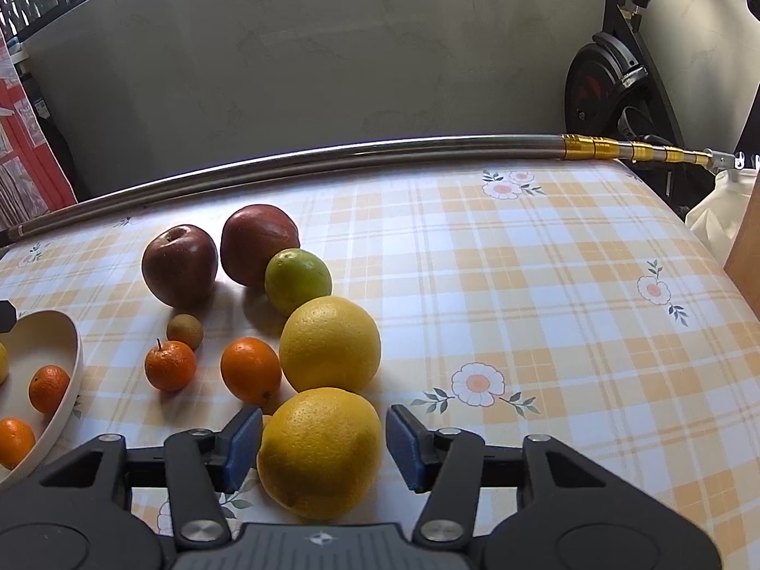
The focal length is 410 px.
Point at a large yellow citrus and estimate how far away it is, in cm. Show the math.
Pixel: (330, 344)
Edges: (279, 343), (381, 344)
Size in the image = sqrt((381 - 279)**2 + (344 - 343)**2) = 102 px
Actual size ~ 5.4 cm
Distance = focal length * actual size / size in the image = 410 * 5.4 / 102 = 21.7 cm
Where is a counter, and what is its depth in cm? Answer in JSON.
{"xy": [570, 301], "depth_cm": 24.1}
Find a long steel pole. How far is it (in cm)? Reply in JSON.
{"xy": [324, 159], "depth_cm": 43.7}
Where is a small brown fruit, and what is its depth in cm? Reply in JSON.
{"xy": [185, 330], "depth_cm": 27.3}
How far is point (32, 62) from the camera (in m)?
1.15
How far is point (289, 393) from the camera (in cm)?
23.9
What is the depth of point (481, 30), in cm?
101.1
